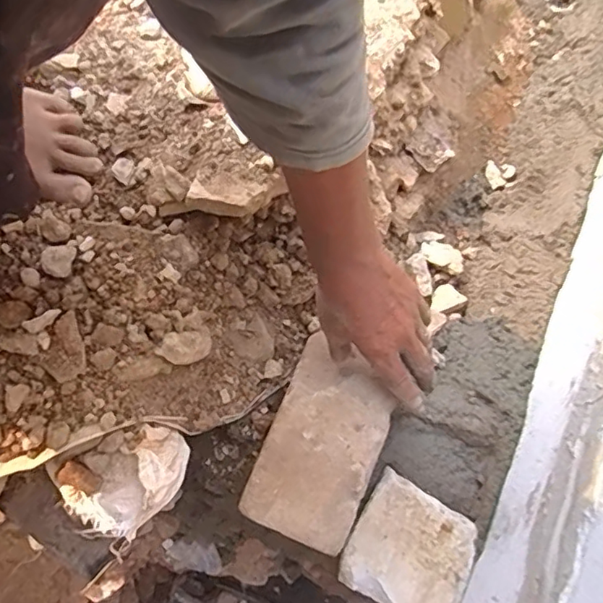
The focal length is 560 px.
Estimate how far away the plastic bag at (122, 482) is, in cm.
47.9
